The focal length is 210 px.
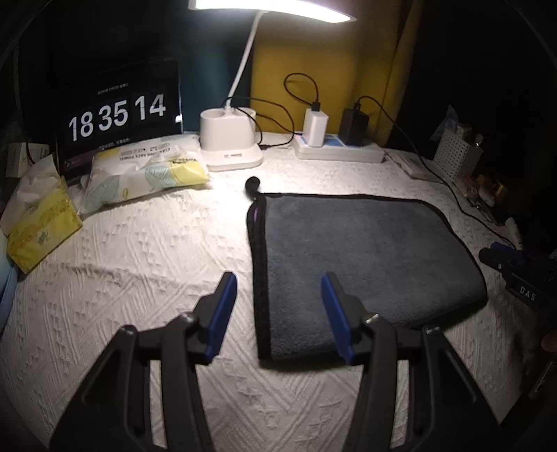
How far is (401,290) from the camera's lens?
0.566ft

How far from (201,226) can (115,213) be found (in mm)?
128

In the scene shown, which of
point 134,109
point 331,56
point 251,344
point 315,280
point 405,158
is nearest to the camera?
point 251,344

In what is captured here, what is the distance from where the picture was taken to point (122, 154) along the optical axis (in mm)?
240

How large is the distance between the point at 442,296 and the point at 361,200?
0.17m

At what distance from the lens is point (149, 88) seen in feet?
0.85

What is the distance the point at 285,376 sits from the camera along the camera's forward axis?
131mm

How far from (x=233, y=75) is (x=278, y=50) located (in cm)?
9.3

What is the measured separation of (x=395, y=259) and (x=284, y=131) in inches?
12.82

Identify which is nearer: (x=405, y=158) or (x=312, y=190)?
(x=312, y=190)

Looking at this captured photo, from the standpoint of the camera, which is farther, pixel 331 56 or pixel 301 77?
pixel 301 77

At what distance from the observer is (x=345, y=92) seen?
13.39 inches

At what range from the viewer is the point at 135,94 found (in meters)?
0.25

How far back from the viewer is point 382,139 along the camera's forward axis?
1.462ft

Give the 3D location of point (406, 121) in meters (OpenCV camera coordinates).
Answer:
(0.319, -0.253, 0.411)

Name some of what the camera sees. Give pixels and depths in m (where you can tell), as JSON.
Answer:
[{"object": "wipes pack", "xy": [146, 170], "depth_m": 0.219}, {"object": "tissue box", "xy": [38, 226]}, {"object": "clock screen", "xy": [118, 111], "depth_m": 0.246}, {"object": "towel", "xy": [362, 250], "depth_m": 0.213}, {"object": "white patterned tablecloth", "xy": [146, 264], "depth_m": 0.179}, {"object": "lit desk lamp", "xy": [230, 146], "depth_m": 0.329}]

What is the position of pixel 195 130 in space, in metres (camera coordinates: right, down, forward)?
(-0.150, -0.174, 0.347)

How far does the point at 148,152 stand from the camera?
0.835 feet
